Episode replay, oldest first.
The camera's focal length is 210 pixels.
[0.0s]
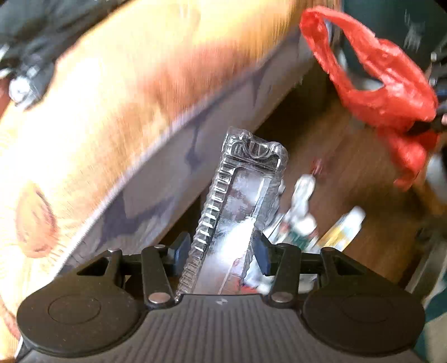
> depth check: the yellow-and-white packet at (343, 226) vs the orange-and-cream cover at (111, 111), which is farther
That's the yellow-and-white packet.
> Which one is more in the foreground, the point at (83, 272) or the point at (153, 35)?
The point at (83, 272), by the look of it.
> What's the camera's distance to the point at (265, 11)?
Around 172 millimeters.
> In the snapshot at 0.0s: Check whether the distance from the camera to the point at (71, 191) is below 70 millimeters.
Nope.
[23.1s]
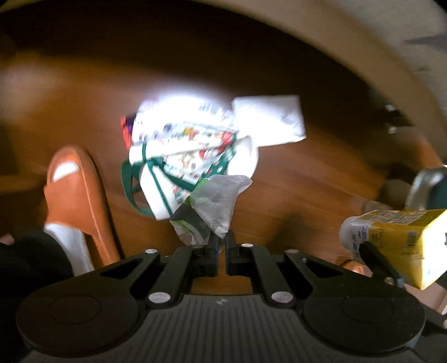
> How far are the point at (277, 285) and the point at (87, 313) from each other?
The distance is about 64 millimeters.
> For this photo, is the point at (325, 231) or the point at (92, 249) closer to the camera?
Going with the point at (92, 249).
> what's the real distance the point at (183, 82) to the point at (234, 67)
92 millimeters
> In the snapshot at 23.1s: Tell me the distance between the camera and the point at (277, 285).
It's about 65 millimeters away.
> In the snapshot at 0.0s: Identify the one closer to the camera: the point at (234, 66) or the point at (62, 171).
The point at (62, 171).
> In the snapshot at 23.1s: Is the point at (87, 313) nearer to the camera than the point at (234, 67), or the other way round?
The point at (87, 313), I think.
